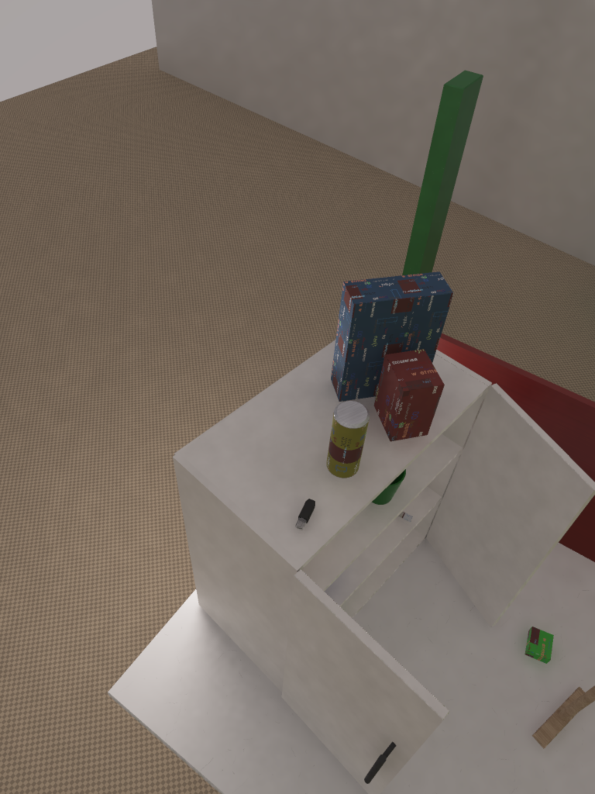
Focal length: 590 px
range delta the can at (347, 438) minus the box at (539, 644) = -0.47 meters.
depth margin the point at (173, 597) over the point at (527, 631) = 0.68 meters.
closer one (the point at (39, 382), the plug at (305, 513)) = The plug at (305, 513).
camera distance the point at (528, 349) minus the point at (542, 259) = -0.56 meters.
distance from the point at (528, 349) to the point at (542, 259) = 0.87 meters.
